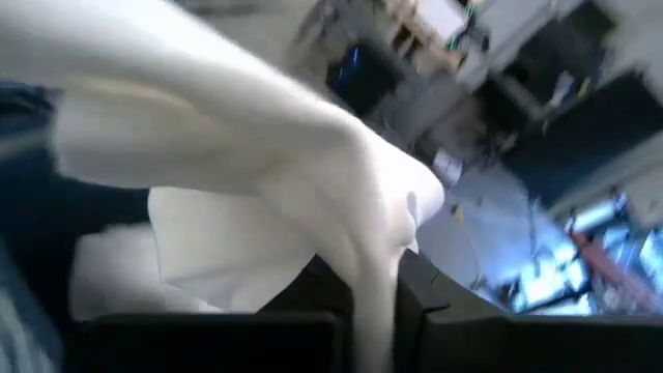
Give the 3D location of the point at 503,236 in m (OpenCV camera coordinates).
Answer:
(1.575, 0.477, 3.050)

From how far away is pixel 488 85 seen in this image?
10.120 feet

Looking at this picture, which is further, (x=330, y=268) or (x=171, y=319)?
(x=330, y=268)

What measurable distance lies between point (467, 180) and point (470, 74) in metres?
0.998

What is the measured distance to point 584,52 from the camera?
2.853m

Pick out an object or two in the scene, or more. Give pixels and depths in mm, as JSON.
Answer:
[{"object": "white garment", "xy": [260, 197], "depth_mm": 98}]

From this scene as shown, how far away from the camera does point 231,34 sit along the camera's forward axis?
7.913 feet

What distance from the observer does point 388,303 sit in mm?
72

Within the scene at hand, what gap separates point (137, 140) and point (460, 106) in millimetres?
3487

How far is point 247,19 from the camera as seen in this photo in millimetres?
2672

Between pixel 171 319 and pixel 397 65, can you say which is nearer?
pixel 171 319

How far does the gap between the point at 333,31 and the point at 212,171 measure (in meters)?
3.424

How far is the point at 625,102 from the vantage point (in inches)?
111.83

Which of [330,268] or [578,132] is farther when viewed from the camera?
[578,132]

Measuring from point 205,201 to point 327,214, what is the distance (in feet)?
0.170

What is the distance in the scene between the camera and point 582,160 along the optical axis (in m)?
3.120

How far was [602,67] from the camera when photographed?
2846 mm

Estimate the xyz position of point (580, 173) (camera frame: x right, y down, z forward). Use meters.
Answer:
(2.378, -0.102, 3.180)
